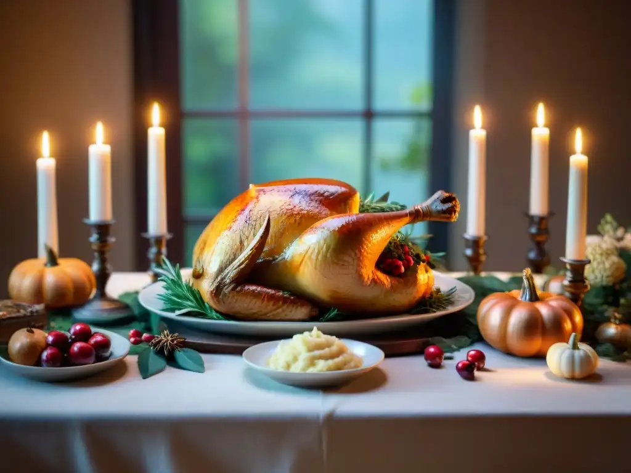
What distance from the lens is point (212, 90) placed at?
8.88ft

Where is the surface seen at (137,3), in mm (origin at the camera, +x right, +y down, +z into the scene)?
(-625, -820, 2541)

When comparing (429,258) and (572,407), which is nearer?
(572,407)

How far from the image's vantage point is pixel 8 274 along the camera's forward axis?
8.39 ft

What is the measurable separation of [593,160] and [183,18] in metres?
1.58

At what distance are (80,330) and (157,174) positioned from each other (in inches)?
22.0

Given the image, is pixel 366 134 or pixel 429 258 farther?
pixel 366 134

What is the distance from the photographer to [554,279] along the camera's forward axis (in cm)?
136

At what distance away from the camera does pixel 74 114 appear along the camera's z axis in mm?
2488

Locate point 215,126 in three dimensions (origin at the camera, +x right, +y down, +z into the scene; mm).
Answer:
(-376, -413, 2713)

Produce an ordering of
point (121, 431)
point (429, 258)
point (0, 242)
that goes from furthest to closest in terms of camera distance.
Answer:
point (0, 242) > point (429, 258) > point (121, 431)

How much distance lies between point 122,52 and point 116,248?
2.25ft

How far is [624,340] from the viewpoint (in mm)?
1130

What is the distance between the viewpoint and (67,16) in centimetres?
246

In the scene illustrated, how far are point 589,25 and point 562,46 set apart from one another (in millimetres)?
112

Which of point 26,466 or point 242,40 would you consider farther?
point 242,40

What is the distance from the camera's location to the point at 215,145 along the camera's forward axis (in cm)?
272

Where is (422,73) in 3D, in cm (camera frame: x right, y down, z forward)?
(40, -61, 271)

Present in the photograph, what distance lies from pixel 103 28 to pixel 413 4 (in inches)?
44.0

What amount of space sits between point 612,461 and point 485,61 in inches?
74.6

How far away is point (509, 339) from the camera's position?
1097mm

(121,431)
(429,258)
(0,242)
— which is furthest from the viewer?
(0,242)

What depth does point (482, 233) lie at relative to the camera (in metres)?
1.59
